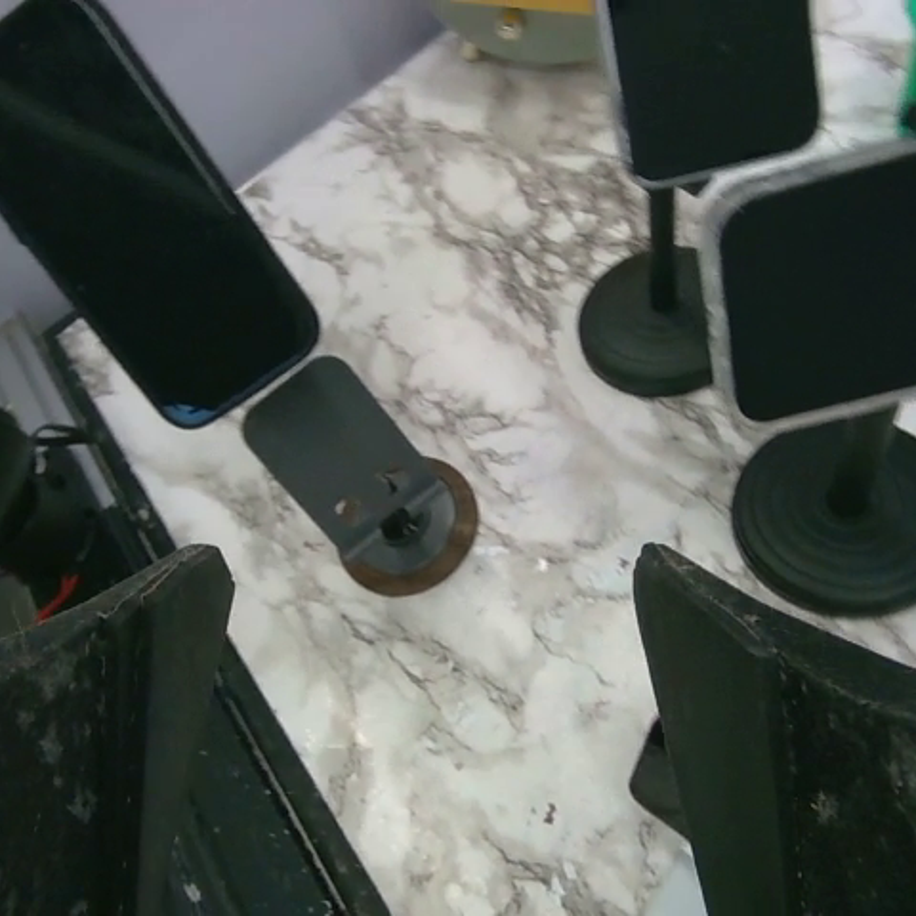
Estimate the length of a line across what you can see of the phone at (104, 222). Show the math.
Physical size ≈ 7.3 cm
Edges: (43, 265), (203, 153)
Apparent size = √((203 − 43)² + (265 − 153)²) = 195 px
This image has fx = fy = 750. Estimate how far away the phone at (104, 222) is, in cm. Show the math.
Distance from the camera = focal length × physical size / apparent size = 750 × 7.3 / 195 = 28.1 cm
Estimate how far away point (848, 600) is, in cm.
36.4
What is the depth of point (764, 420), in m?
0.23
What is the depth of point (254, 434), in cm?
38.6
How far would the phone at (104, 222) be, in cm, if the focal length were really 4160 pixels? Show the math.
Distance from the camera = focal length × physical size / apparent size = 4160 × 7.3 / 195 = 155.7 cm
